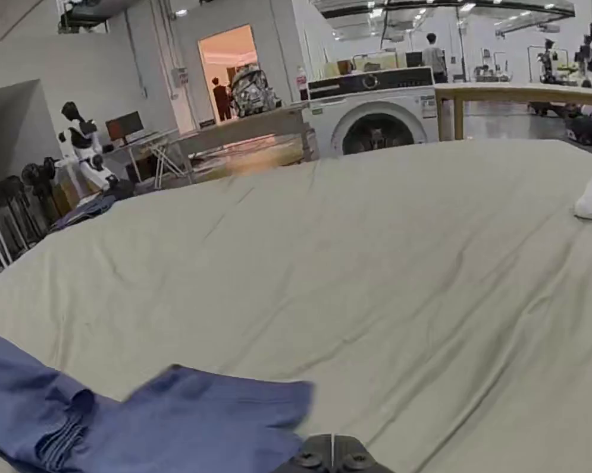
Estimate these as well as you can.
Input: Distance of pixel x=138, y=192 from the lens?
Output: 201.8in.
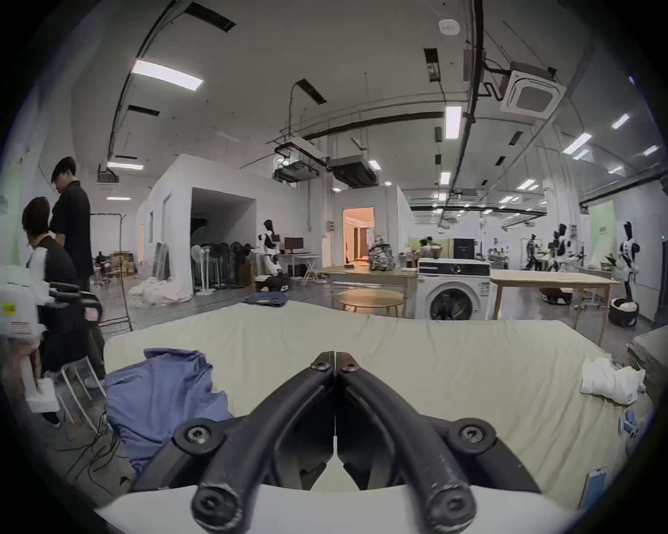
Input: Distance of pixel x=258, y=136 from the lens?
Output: 240.9in.
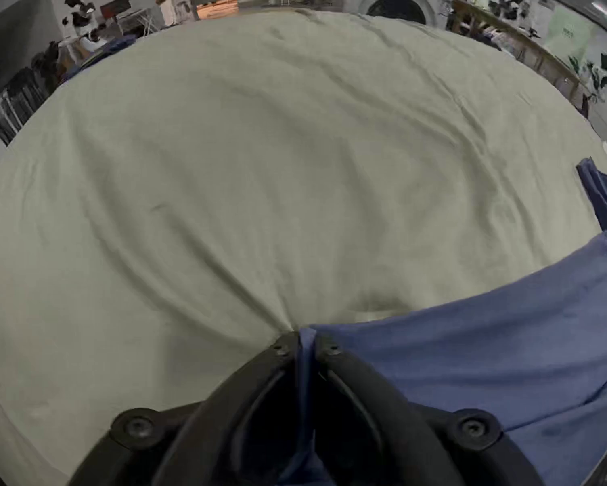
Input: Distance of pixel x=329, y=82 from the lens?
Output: 7.5in.
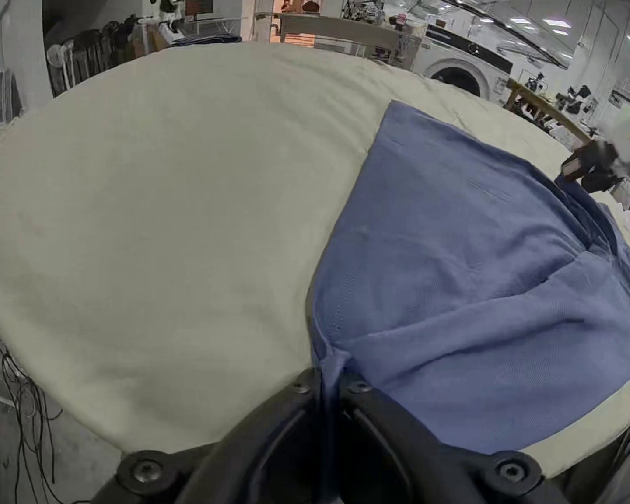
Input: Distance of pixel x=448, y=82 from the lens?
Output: 46.1in.
